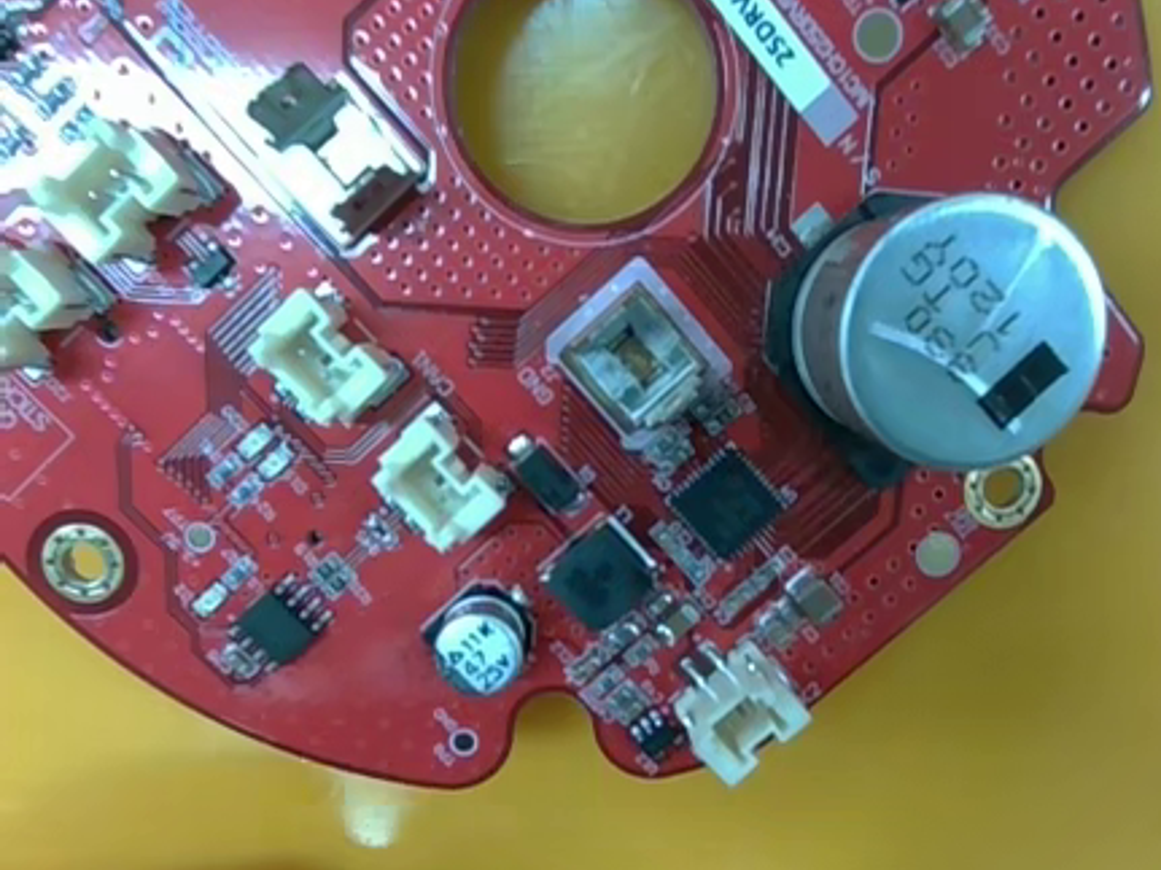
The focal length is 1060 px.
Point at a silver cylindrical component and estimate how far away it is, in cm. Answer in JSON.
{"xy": [957, 329], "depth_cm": 6.1}
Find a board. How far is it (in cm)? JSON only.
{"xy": [154, 472], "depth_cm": 7.7}
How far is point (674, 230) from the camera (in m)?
0.075
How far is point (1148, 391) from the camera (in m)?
0.083
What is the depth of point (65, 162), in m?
0.065
